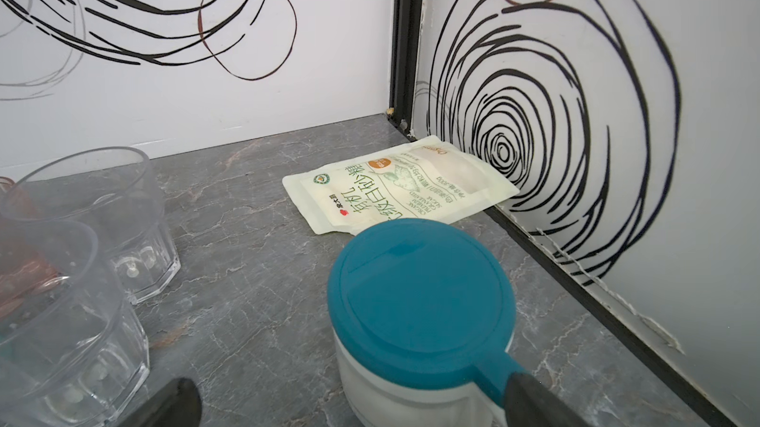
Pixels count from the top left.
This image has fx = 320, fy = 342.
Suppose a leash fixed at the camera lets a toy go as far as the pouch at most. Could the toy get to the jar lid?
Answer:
yes
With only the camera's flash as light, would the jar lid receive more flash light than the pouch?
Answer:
yes
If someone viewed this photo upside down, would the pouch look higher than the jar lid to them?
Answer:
no
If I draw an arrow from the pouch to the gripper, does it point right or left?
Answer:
left
